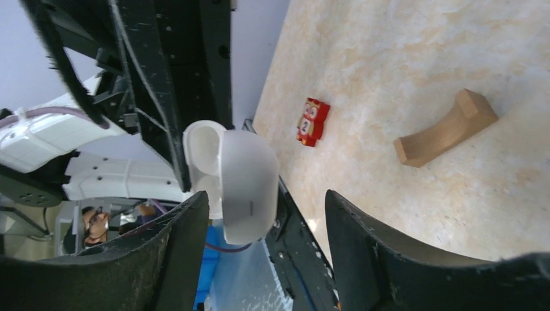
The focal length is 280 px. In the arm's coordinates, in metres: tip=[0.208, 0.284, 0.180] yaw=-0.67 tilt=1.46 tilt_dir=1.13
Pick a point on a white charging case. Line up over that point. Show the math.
White charging case: at (229, 157)
Going straight down, the gripper lands at: (465, 225)
Offset right in the image ≈ 0.025 m, ignoring height (the point only appears left of the landing spot because of the viewpoint)
Offset up in the image ≈ 0.005 m
Image right, in the arm's axes = (cos(yaw), sin(yaw)) = (cos(-0.67), sin(-0.67)) = (0.784, -0.621)
Image up, in the arm's axes = (-sin(yaw), cos(yaw)) = (0.621, 0.784)
Move = offset right * image right + offset up * image up = 0.025 * (0.784, -0.621) + 0.005 * (0.621, 0.784) = (0.023, -0.012) m
Target = tip + move = (0.208, 0.284) + (0.023, -0.012) = (0.231, 0.272) m
Length of the move = sqrt(0.023^2 + (-0.012)^2) = 0.026 m
Already lined up (within 0.02 m)? 0.026 >= 0.02, so no
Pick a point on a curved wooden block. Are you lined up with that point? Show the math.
Curved wooden block: at (470, 116)
Going straight down, the gripper lands at: (465, 225)
Offset right in the image ≈ 0.041 m
Offset up in the image ≈ 0.069 m
Image right, in the arm's axes = (cos(yaw), sin(yaw)) = (cos(-0.67), sin(-0.67)) = (0.784, -0.621)
Image up, in the arm's axes = (-sin(yaw), cos(yaw)) = (0.621, 0.784)
Move = offset right * image right + offset up * image up = 0.041 * (0.784, -0.621) + 0.069 * (0.621, 0.784) = (0.075, 0.029) m
Target = tip + move = (0.208, 0.284) + (0.075, 0.029) = (0.283, 0.313) m
Length of the move = sqrt(0.075^2 + 0.029^2) = 0.080 m
Lined up (within 0.02 m)? 0.080 >= 0.02, so no
